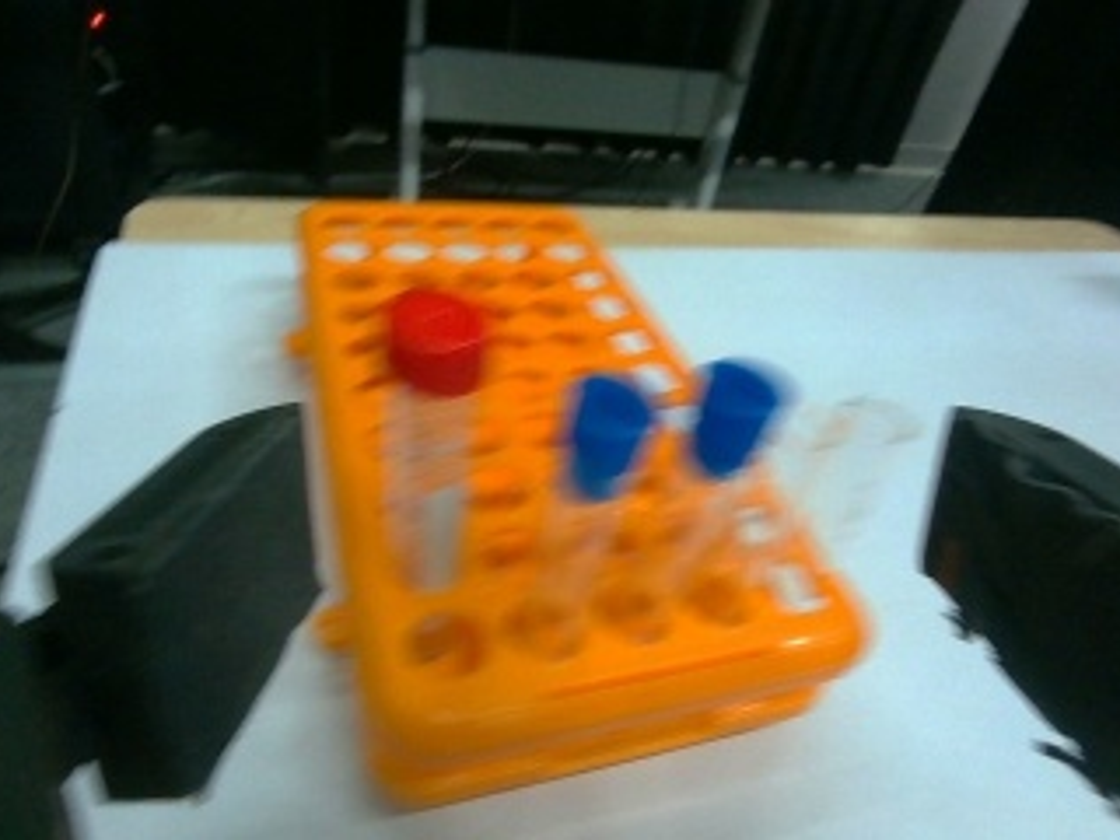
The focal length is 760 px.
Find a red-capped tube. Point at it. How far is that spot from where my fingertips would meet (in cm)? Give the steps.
Where the fingertips would meet: at (614, 472), depth: about 11.4 cm
Red-capped tube: at (435, 344), depth: about 13.1 cm
Ahead = object depth - fingertip depth = 13.1 - 11.4 = 1.7 cm
Right of the fingertips: about -2.9 cm
Down from the fingertips: about -2.1 cm
Total distance = sqrt(ahead^2 + right^2 + down^2) = sqrt(1.7^2 + (-2.9)^2 + (-2.1)^2) = 4.0 cm
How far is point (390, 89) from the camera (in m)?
1.980
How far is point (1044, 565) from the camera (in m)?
0.072
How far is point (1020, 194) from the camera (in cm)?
137.4
